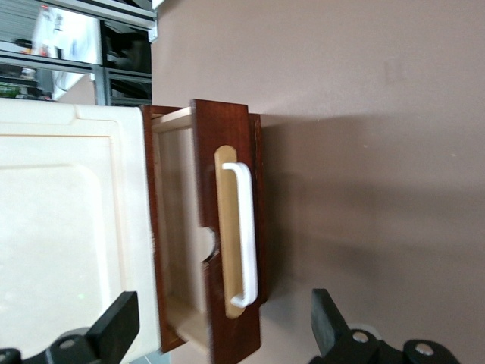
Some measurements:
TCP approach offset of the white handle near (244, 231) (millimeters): 172
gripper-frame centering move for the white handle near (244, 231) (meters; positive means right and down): +0.013, +0.029
